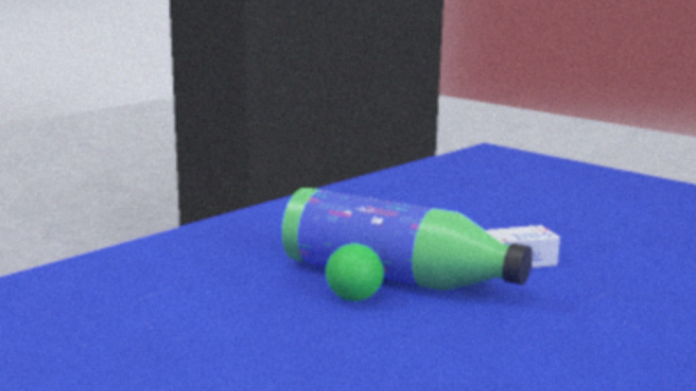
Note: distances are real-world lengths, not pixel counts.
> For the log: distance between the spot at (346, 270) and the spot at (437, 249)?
7.1 centimetres.
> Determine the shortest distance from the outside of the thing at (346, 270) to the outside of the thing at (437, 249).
0.5 centimetres.
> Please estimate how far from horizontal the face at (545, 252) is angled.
90°.
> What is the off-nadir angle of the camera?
74°.
